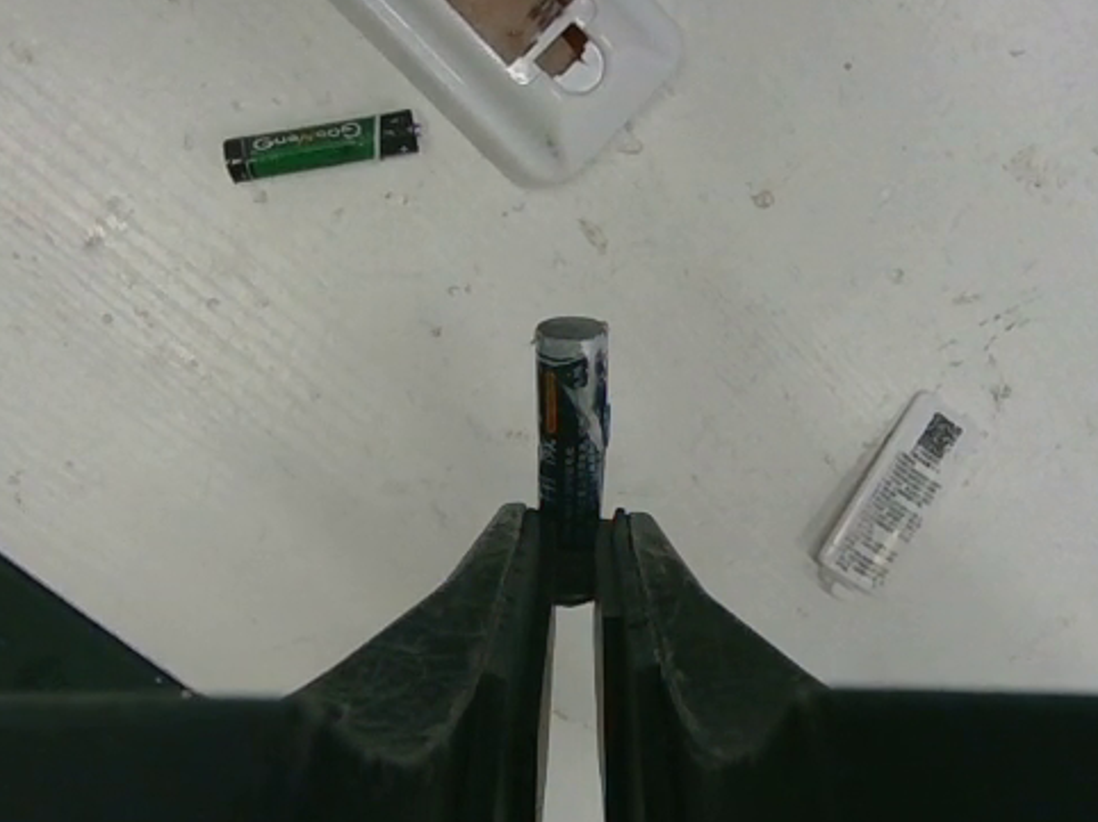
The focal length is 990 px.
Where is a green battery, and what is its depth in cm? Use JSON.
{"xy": [374, 137], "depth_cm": 22.4}
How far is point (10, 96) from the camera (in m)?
0.215
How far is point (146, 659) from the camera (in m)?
0.251
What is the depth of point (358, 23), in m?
0.225
